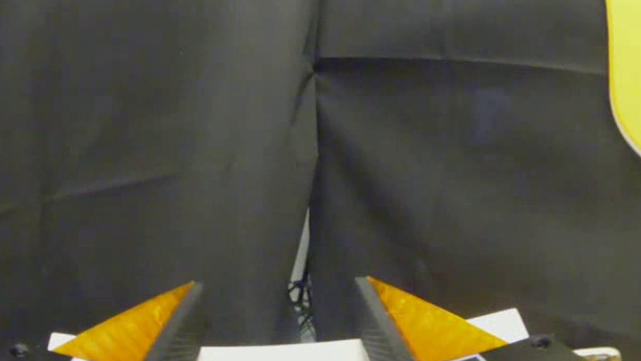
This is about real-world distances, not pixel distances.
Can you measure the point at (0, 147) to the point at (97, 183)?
19.5 cm
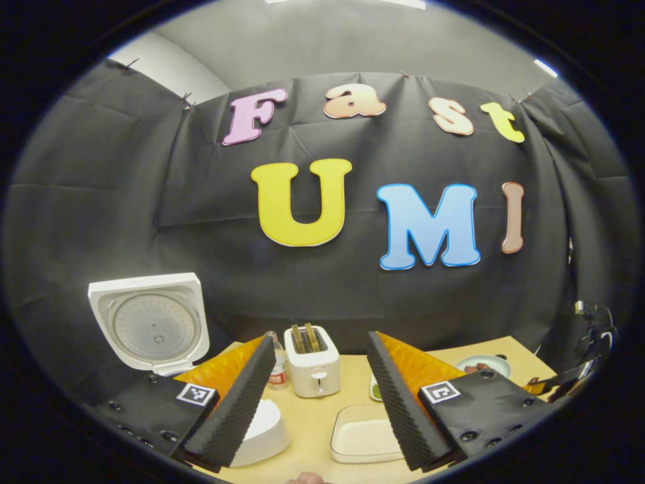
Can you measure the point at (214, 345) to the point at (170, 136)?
119.8 cm
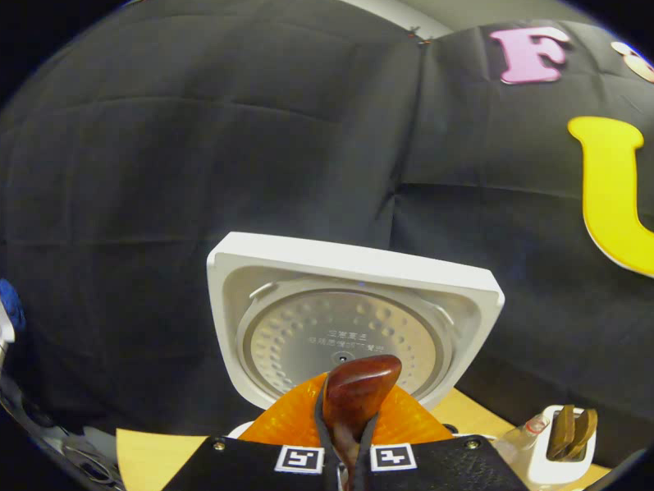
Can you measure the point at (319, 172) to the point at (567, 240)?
63.3 cm
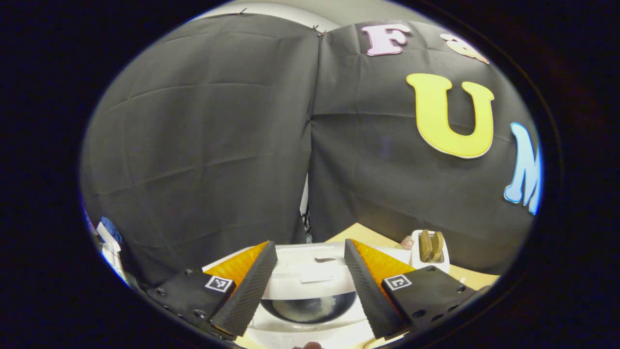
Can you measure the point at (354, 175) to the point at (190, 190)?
63.5 cm
